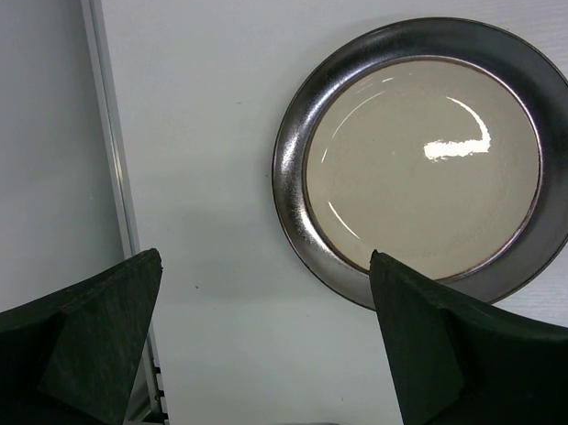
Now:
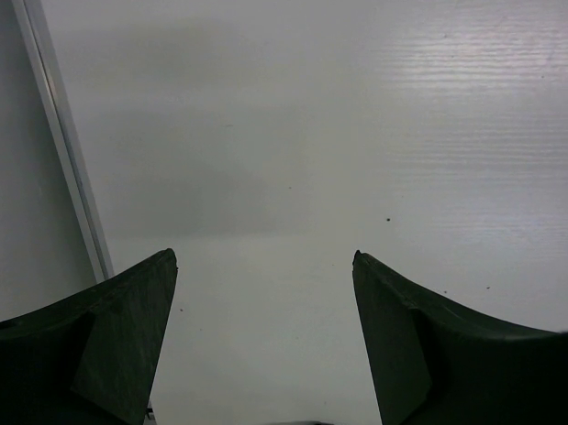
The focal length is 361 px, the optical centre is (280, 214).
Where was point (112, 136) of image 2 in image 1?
[146, 121]
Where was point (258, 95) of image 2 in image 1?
[261, 73]
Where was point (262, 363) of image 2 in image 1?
[274, 347]
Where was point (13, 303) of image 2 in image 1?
[52, 278]
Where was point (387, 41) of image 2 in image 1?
[364, 15]
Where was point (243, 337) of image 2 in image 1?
[255, 316]
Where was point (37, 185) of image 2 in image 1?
[86, 175]
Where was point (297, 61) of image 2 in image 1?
[292, 41]
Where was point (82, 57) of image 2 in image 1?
[128, 59]
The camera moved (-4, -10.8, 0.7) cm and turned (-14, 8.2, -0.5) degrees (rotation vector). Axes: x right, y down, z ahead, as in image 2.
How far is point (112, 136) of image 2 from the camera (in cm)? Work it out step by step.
Same point in image 1: (146, 121)
Lens distortion: small
With the camera's turn undone = (146, 121) rotated by (14, -8.2, 0.5) degrees = (66, 5)
Shift in y = 5 - 136 = -131 px
Pixels from centre = 5 - 214 = -209 px
Depth = (focal length × move down - pixels from centre × move ahead) / shift = (361 × (-10.8) - (-209) × 0.7) / (-131) = (-3898.8 - (-146.3)) / (-131) = -3752.5 / (-131) = 28.6 cm
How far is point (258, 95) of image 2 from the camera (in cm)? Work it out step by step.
Same point in image 1: (261, 73)
Lens distortion: small
With the camera's turn undone = (261, 73) rotated by (14, -8.2, 0.5) degrees = (203, -47)
Shift in y = -47 - 95 = -142 px
Pixels from centre = -47 - 214 = -261 px
Depth = (focal length × move down - pixels from centre × move ahead) / shift = (361 × (-10.8) - (-261) × 0.7) / (-142) = (-3898.8 - (-182.7)) / (-142) = -3716.1 / (-142) = 26.2 cm
